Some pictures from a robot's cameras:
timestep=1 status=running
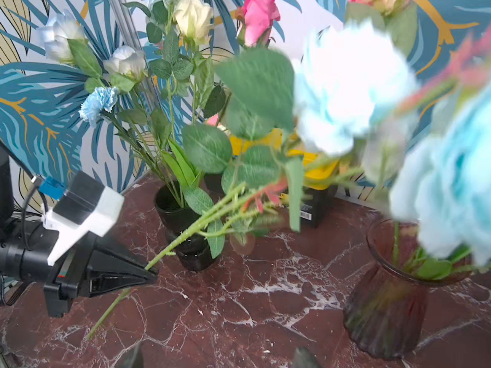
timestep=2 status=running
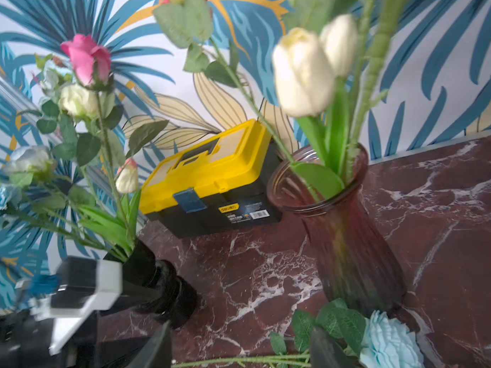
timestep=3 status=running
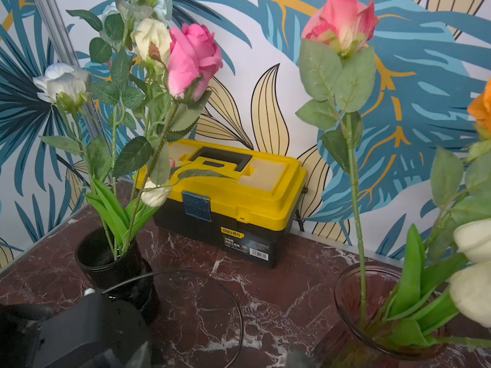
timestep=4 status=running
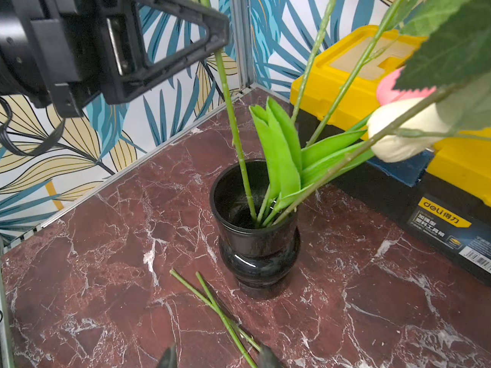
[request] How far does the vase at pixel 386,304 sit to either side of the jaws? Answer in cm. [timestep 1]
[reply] Just about 22.2 centimeters right.
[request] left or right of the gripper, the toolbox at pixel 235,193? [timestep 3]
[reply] That's right.
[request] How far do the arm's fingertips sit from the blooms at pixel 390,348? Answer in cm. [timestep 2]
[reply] My estimate: 22.9 centimeters.
